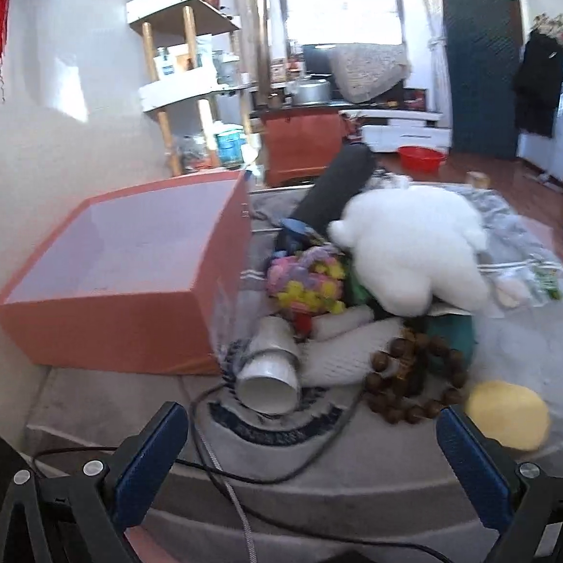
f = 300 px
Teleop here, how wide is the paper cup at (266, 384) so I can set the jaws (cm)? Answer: 5.6 centimetres
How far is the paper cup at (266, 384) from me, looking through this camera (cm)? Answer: 25.7 centimetres
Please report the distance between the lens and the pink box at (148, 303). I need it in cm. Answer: 20.5 centimetres
